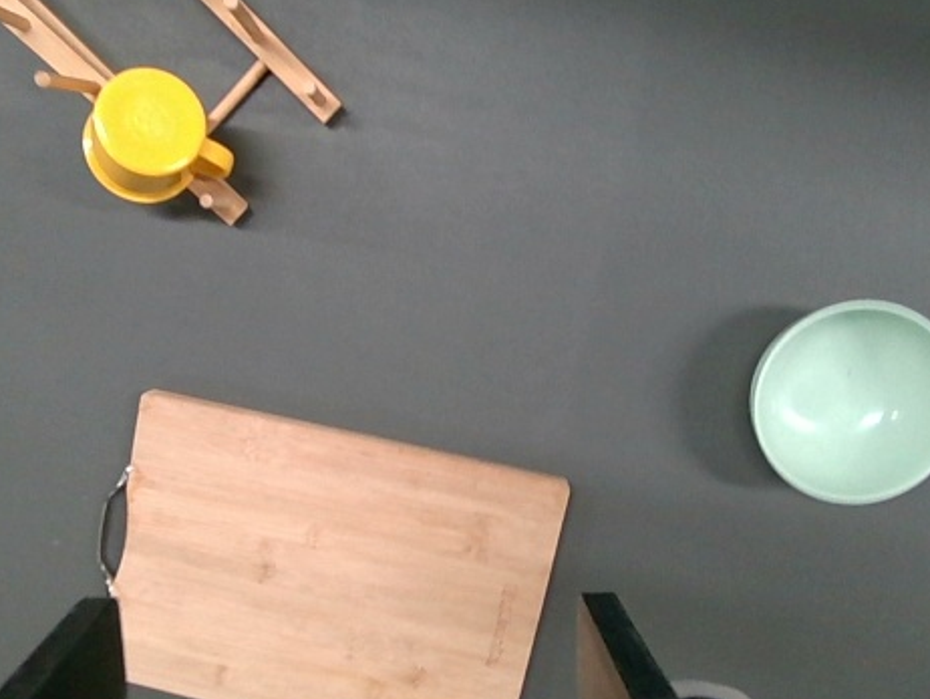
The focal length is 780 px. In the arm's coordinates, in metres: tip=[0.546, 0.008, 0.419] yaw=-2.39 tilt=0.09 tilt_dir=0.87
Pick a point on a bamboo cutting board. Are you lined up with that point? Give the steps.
Bamboo cutting board: at (335, 573)
Where the gripper would land: (441, 376)
Offset right in the picture: about -0.084 m
Offset up in the picture: about -0.150 m
Picture right, in the arm's axes = (cos(yaw), sin(yaw)) = (cos(-2.39), sin(-2.39)) = (-0.731, -0.683)
Picture up, in the arm's axes = (-sin(yaw), cos(yaw)) = (0.683, -0.731)
Move = offset right * picture right + offset up * picture up = -0.084 * (-0.731, -0.683) + (-0.150) * (0.683, -0.731) = (-0.041, 0.167) m
Goal = tip + move = (0.546, 0.008) + (-0.041, 0.167) = (0.505, 0.175) m
Length of the move = sqrt((-0.041)^2 + 0.167^2) = 0.172 m
Lined up (within 0.02 m)? 0.172 >= 0.02, so no
